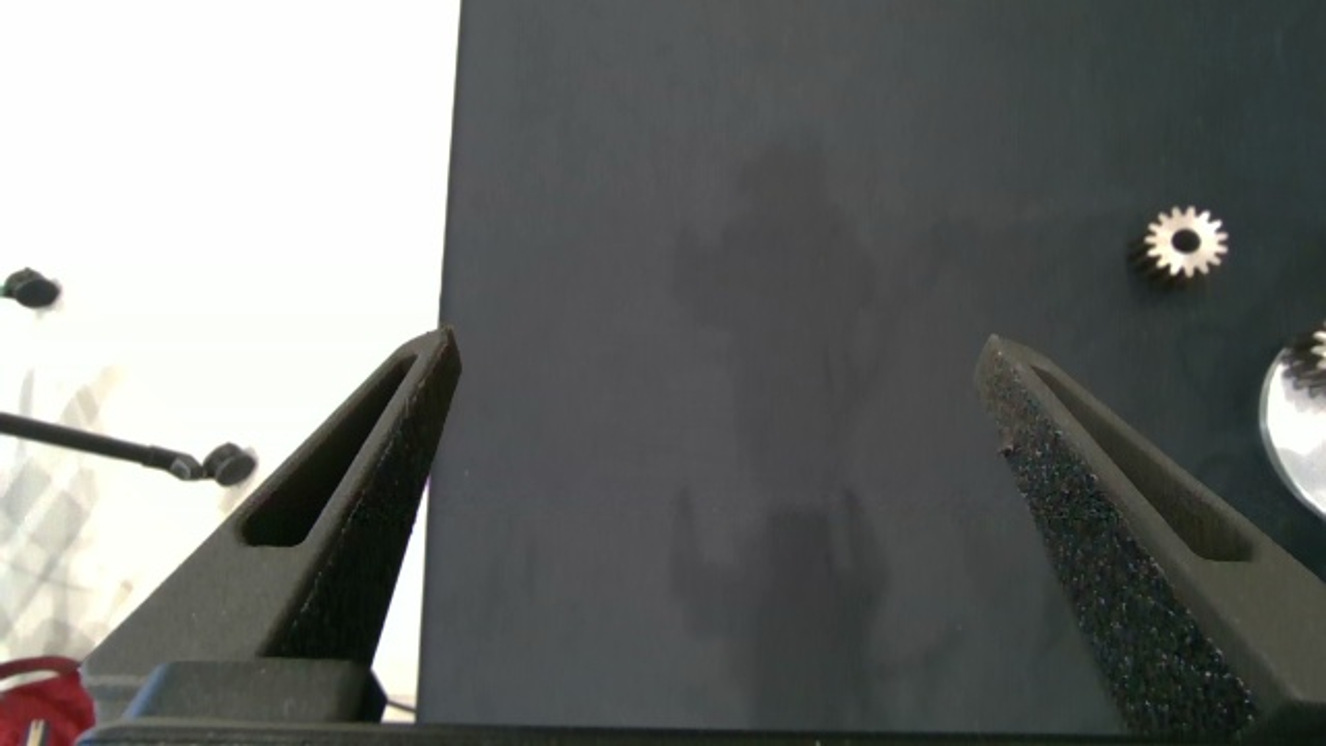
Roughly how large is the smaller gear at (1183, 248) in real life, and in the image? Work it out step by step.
True span ≈ 4.4 cm
Edges: (1171, 278), (1199, 211)
Span in the image = sqrt((1199 - 1171)^2 + (278 - 211)^2) = 73 px
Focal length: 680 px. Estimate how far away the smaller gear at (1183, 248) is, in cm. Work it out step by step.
Distance = focal length * true span / span in the image = 680 * 4.4 / 73 = 41.0 cm
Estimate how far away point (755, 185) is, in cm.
47.3
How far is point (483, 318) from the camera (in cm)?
49.7
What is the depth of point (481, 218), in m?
0.510
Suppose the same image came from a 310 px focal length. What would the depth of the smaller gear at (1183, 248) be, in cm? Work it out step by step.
Distance = focal length * true span / span in the image = 310 * 4.4 / 73 = 18.7 cm
